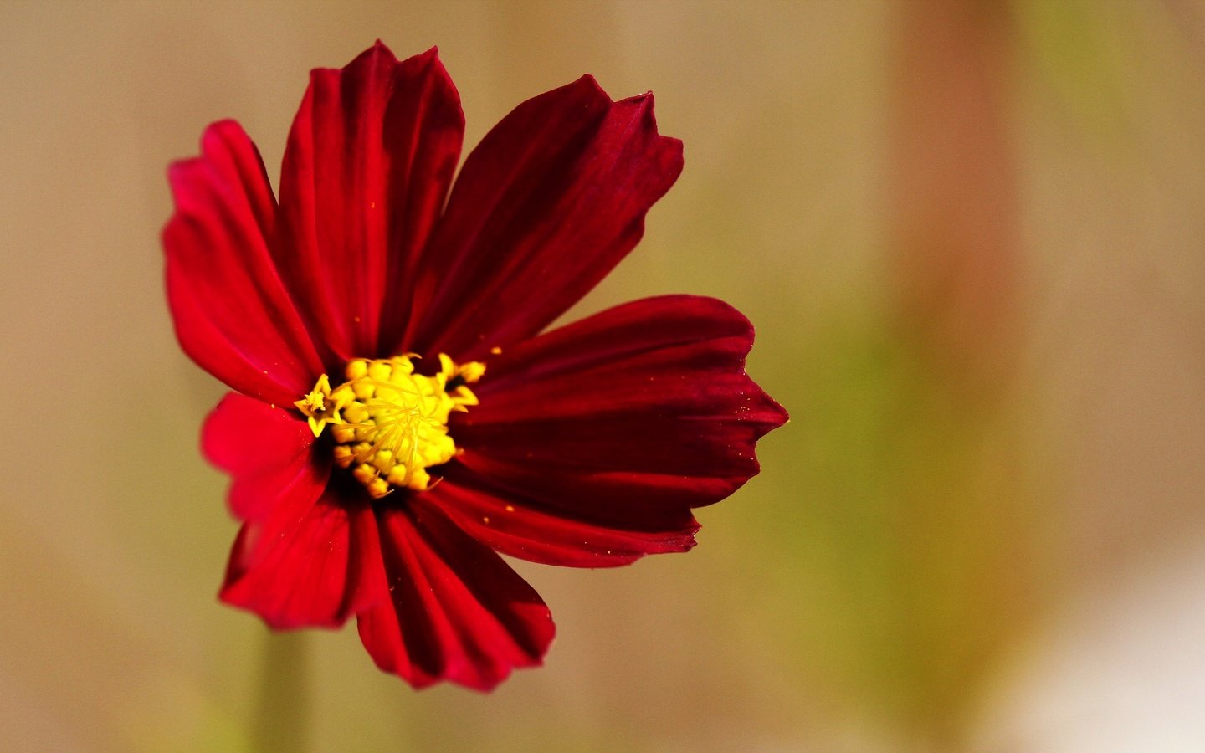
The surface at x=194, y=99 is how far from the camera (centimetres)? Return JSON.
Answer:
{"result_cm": 12.5}
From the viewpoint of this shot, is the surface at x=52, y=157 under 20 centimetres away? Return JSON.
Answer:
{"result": true}
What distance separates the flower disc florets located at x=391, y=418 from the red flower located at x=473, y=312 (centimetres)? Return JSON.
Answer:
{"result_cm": 1.1}
